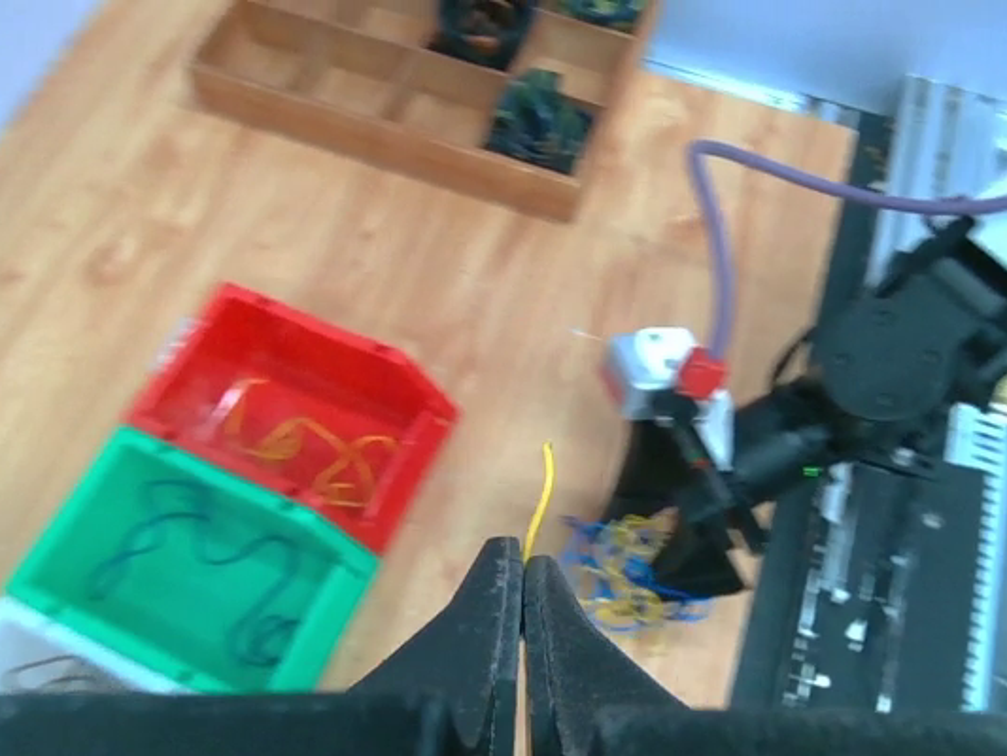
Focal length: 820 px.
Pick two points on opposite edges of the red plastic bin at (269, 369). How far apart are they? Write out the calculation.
True size ≈ 18.3 cm
Opposite edges: (180, 344), (426, 472)
Size in the image = √((426 − 180)² + (472 − 344)²) = 277 px
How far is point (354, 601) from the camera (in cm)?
52.7
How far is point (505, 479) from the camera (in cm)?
59.6
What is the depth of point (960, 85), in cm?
76.0
